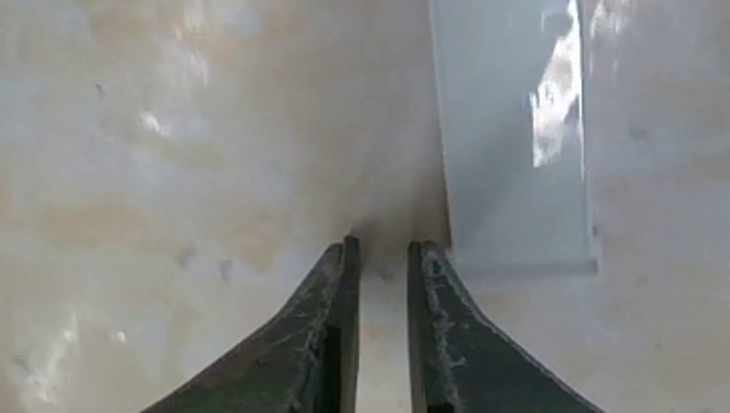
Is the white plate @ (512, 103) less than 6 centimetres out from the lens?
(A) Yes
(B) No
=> B
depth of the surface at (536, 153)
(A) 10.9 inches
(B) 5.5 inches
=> B
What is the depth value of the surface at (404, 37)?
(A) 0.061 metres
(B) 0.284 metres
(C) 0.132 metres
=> C
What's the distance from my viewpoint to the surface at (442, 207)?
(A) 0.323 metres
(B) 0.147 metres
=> B
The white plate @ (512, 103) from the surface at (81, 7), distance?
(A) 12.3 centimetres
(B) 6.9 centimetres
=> B
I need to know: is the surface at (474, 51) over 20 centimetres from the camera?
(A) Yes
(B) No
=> B
